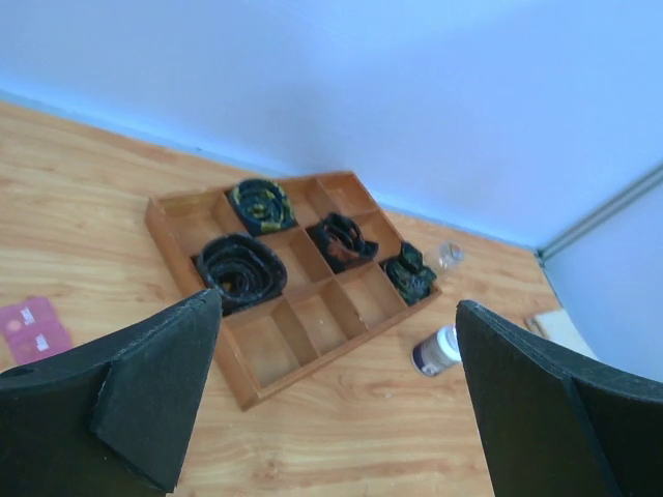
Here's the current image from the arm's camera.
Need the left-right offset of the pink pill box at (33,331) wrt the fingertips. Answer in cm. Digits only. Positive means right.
-28

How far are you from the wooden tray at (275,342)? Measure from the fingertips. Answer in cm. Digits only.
35

